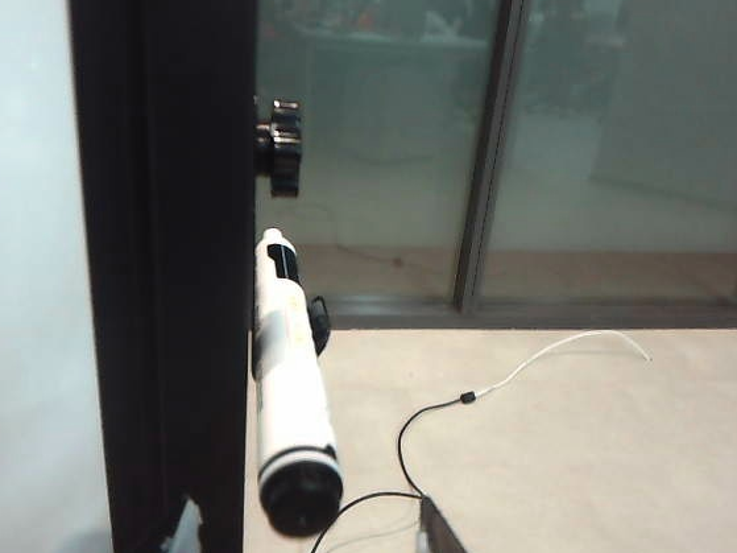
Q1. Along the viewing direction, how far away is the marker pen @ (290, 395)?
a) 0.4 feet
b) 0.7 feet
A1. a

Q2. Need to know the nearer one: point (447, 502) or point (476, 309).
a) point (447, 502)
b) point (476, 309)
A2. a

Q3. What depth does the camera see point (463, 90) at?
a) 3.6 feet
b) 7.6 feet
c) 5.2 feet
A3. c

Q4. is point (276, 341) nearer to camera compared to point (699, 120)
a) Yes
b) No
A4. a

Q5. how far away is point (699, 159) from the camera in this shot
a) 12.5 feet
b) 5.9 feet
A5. b

